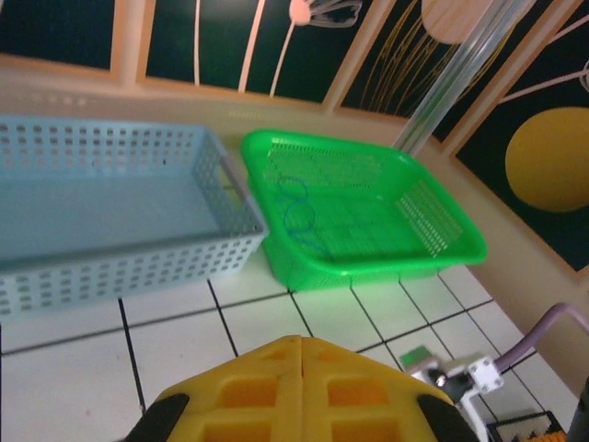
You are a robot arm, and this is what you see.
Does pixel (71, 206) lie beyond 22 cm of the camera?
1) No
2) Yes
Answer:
2
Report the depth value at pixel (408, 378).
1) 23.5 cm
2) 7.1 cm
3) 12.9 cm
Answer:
2
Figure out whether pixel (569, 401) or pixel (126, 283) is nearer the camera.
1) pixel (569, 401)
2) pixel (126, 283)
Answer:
2
